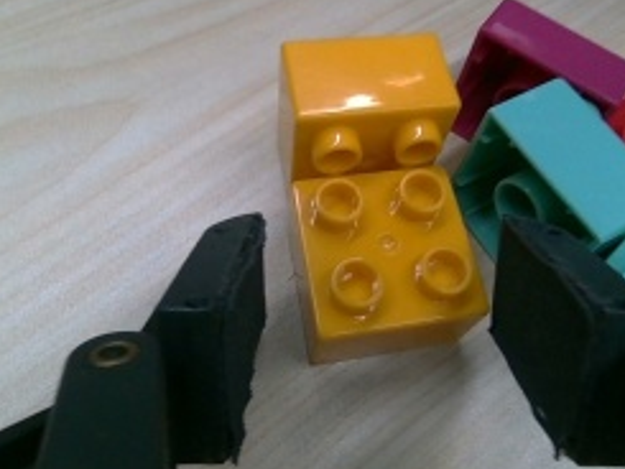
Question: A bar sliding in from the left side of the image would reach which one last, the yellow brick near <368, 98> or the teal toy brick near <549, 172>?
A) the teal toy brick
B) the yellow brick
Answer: A)

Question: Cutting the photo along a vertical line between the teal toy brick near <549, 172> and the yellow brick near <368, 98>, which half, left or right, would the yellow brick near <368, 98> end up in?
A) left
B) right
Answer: A)

